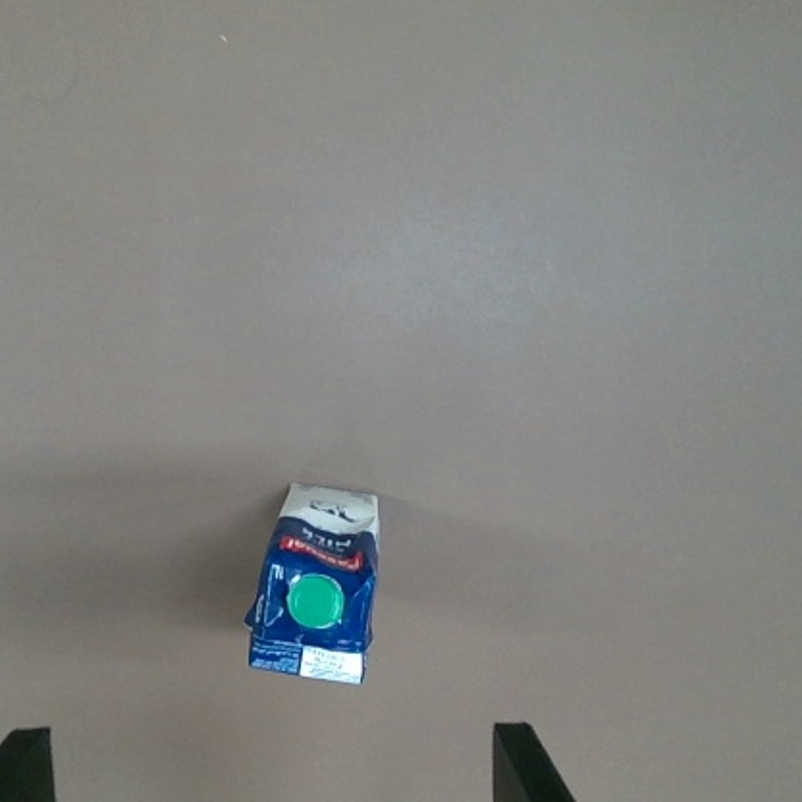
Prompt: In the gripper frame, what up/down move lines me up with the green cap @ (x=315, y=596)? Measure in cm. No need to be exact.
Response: 5 cm down

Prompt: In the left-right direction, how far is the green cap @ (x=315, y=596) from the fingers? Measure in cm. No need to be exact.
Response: 1 cm right

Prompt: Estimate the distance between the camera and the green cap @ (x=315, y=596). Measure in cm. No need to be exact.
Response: roughly 45 cm

